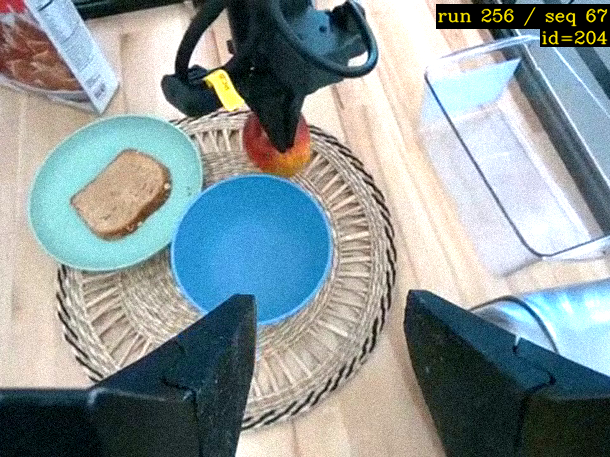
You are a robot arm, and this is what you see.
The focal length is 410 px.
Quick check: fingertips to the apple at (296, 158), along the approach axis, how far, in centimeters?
Roughly 33.7 centimetres.
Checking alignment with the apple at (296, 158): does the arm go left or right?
Left.
